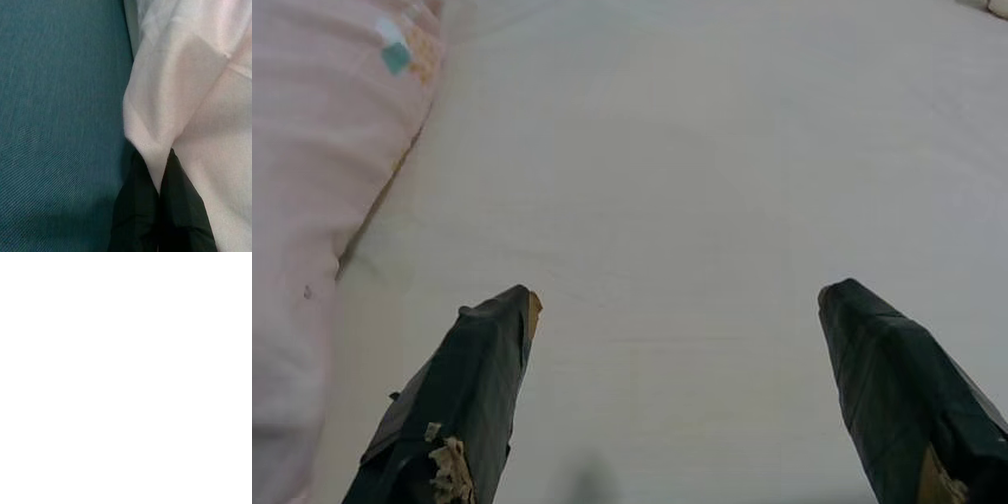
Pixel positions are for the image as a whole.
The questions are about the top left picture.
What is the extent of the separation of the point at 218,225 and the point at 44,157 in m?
0.100

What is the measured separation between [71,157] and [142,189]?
8.4cm

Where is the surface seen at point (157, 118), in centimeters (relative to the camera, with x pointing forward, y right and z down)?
(7.2, 1.0, -0.2)

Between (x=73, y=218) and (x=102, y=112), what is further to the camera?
(x=102, y=112)

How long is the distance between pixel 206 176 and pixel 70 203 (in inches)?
3.15

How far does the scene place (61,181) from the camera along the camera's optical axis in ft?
0.430

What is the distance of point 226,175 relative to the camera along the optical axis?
0.298 feet

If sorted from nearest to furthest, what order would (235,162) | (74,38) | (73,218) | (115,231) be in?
(115,231), (235,162), (73,218), (74,38)

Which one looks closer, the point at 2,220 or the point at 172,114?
the point at 172,114

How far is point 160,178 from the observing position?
2.67 inches

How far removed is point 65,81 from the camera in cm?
16.6

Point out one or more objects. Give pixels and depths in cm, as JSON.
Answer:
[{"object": "teal headboard", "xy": [42, 105], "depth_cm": 14.5}]

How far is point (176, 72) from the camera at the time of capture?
0.077 metres

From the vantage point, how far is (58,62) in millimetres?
170

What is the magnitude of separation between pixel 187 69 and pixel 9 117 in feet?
0.341

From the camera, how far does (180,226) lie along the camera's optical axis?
0.060 metres

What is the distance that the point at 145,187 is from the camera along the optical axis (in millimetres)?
68

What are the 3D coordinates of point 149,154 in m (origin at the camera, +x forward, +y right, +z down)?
(0.071, 0.008, 0.009)
